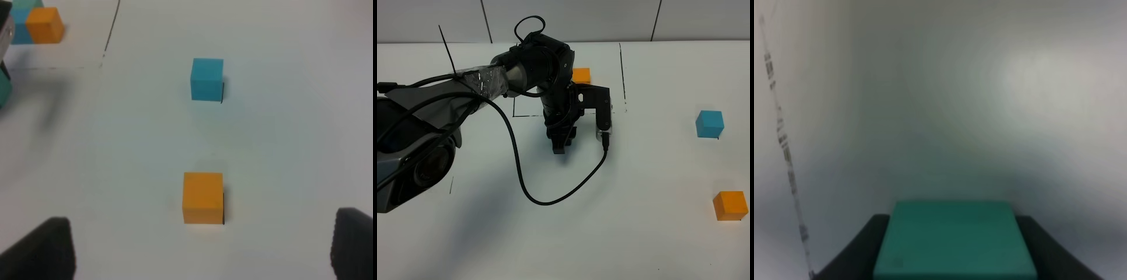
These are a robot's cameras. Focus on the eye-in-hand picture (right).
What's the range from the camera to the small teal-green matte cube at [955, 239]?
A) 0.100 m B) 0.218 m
A) 0.100 m
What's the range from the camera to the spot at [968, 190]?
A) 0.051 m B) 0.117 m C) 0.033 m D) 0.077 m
B) 0.117 m
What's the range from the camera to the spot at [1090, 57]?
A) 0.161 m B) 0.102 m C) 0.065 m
B) 0.102 m
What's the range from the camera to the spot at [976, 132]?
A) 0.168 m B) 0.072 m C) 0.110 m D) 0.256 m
C) 0.110 m
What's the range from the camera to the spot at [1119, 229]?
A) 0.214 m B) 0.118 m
B) 0.118 m
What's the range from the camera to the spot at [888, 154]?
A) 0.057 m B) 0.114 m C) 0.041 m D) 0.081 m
B) 0.114 m
